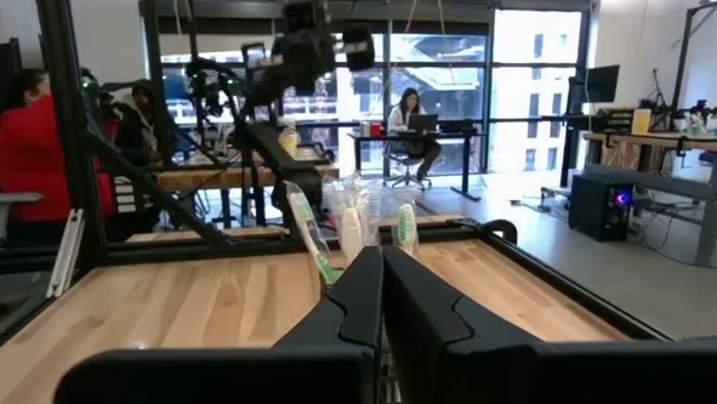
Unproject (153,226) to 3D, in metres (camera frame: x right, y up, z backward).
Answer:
(-0.925, -0.109, -1.759)

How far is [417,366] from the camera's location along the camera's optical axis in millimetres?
72

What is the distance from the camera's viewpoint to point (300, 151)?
2.540ft

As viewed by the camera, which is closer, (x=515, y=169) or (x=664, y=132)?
(x=664, y=132)

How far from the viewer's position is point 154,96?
229.9 centimetres

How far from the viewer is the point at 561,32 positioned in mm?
4655

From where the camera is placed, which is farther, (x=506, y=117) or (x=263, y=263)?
(x=506, y=117)

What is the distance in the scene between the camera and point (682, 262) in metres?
2.62

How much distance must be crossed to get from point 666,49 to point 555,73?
4.421ft

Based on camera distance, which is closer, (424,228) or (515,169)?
(424,228)

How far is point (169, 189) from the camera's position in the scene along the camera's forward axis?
5.323 feet

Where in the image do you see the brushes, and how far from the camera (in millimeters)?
(352,228), 275 millimeters

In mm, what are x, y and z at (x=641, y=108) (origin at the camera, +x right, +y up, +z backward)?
(2228, 737, -3137)

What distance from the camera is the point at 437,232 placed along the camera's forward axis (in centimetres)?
79.5

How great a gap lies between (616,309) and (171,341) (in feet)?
1.78

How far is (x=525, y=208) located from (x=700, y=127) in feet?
4.64

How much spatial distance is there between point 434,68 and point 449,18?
0.56 metres

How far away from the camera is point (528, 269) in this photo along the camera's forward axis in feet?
2.10
